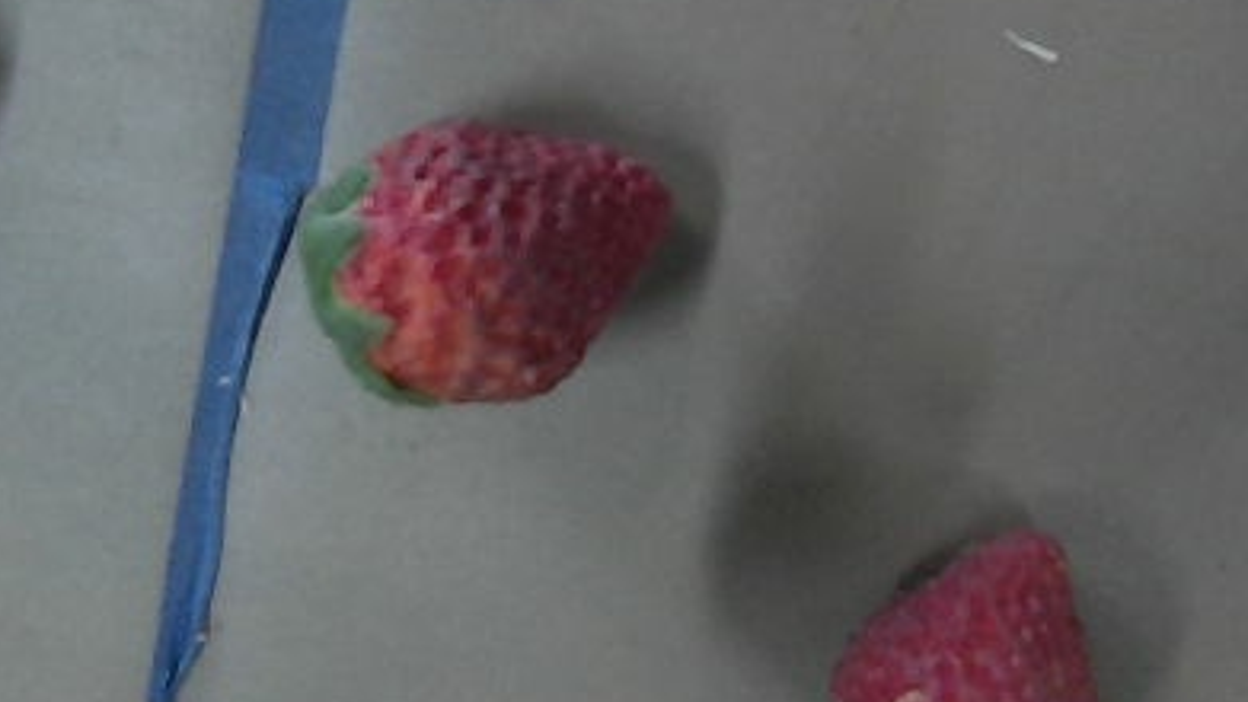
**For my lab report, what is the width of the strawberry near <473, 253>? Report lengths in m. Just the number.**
0.037

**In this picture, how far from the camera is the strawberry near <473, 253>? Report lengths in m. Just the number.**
0.151

